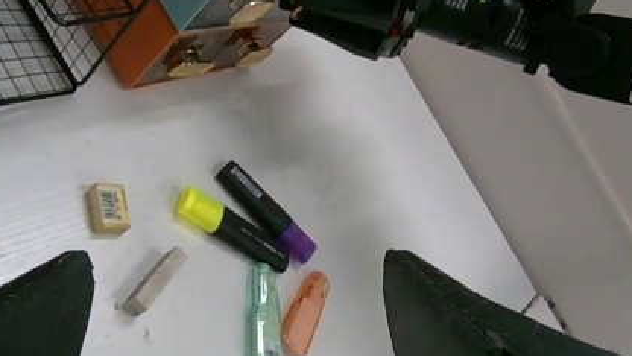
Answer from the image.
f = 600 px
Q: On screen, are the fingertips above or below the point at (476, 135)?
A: below
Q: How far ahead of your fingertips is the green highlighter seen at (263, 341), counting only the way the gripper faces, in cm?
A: 10.9
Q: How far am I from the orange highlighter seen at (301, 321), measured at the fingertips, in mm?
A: 327
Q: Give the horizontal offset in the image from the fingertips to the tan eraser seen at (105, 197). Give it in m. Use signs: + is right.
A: -0.095
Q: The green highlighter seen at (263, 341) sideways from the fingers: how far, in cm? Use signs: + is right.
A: +1.1
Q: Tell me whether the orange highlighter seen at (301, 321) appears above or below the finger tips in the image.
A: below
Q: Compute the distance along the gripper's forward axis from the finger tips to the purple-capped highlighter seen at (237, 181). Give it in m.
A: 0.237
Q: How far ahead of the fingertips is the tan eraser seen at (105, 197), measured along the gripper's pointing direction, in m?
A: 0.171
